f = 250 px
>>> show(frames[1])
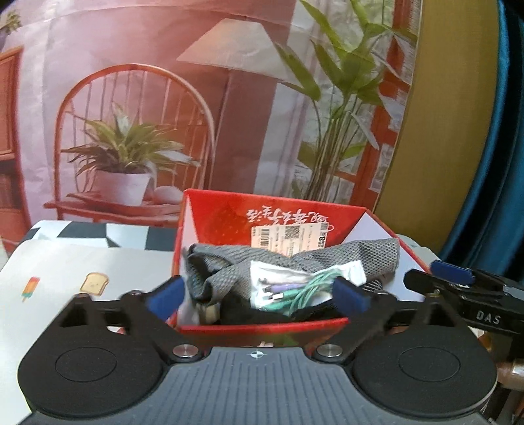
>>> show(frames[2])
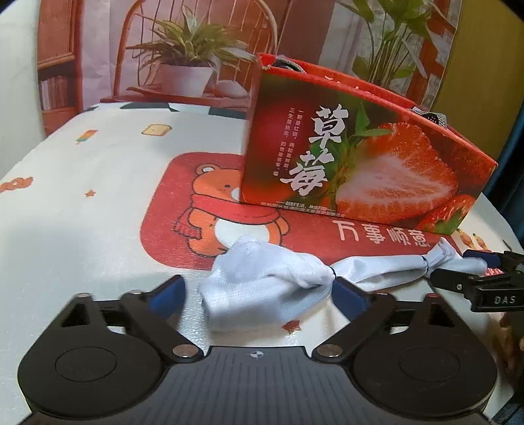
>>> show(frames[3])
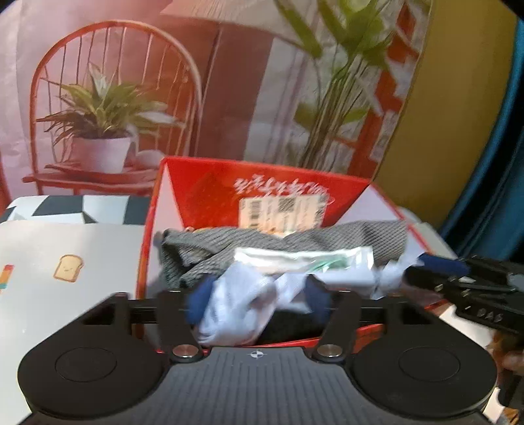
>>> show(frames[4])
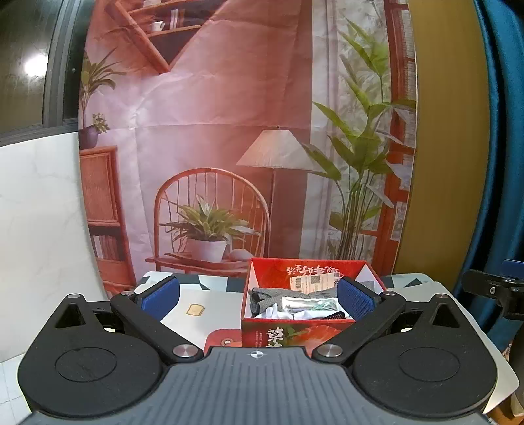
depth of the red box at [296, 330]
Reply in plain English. The camera depth at the red box at [296, 330] is 39.3 cm.
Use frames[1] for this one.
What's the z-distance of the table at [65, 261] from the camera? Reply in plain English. The range from the camera to the table at [65, 261] is 31.0 cm.
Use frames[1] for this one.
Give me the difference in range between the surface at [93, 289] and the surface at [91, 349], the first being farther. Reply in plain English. Along the optical axis, the surface at [93, 289] is offset behind the surface at [91, 349] by 23.5 cm.
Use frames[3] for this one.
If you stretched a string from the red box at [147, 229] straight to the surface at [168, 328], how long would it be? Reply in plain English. A straight line from the red box at [147, 229] to the surface at [168, 328] would be 12.1 cm long.
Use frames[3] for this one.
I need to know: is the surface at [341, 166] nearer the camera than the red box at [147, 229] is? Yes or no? no
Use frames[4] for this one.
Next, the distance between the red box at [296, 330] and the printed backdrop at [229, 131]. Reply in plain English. distance from the red box at [296, 330] to the printed backdrop at [229, 131] is roughly 59.3 cm
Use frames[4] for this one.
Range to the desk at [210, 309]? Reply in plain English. Along the camera's viewing axis, the desk at [210, 309] is 59.4 cm out.
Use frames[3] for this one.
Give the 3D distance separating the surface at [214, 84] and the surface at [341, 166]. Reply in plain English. The surface at [214, 84] and the surface at [341, 166] are 38.2 cm apart.
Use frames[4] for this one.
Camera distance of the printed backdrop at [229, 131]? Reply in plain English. From the lens, the printed backdrop at [229, 131] is about 72.1 cm away.
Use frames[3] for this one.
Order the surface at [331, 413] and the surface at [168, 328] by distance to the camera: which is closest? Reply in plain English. From the camera's viewpoint, the closer of the surface at [331, 413] and the surface at [168, 328] is the surface at [331, 413].
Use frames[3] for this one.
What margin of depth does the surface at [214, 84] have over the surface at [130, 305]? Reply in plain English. The extra depth of the surface at [214, 84] over the surface at [130, 305] is 34.0 cm.
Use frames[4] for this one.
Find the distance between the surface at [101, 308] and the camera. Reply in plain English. The camera is separated from the surface at [101, 308] by 8.2 cm.
